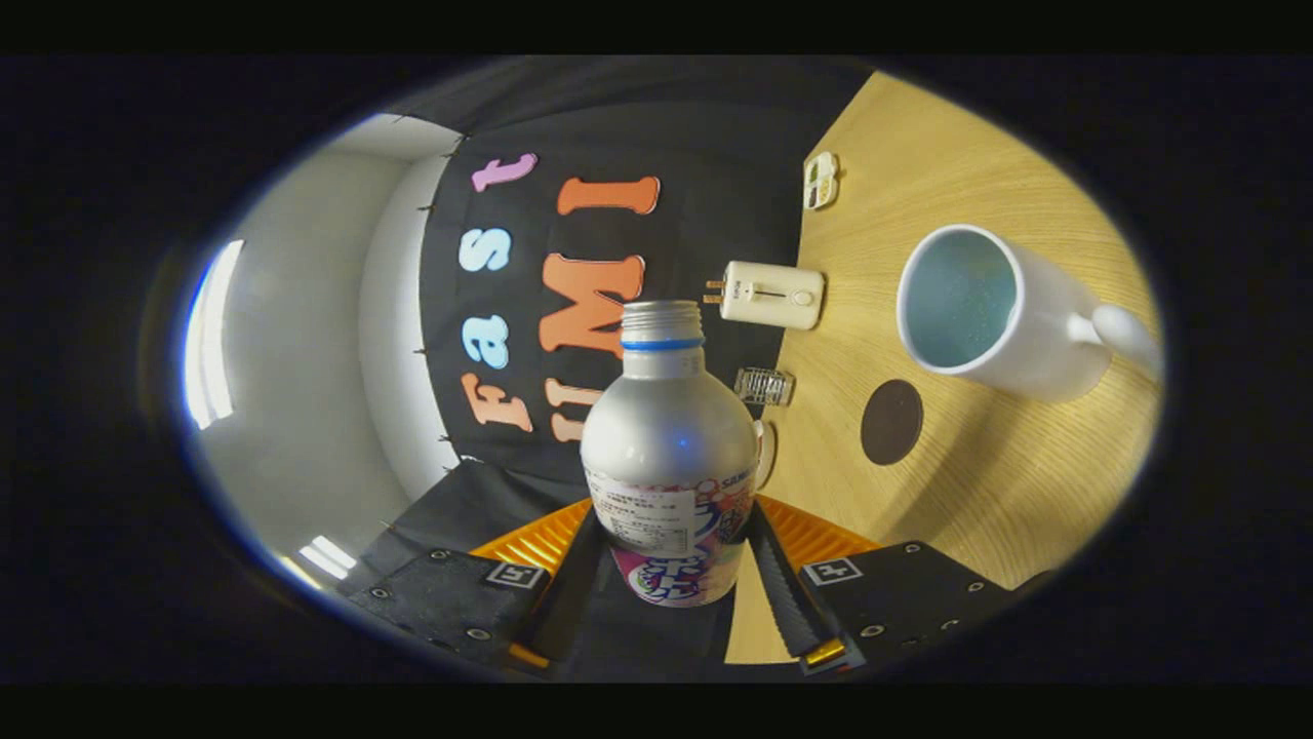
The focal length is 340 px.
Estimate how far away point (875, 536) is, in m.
0.179
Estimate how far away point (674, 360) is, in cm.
10.2
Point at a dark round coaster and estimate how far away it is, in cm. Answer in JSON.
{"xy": [890, 419], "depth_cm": 20.1}
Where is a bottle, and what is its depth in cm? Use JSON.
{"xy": [668, 444], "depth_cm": 9.4}
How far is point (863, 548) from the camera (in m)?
0.082
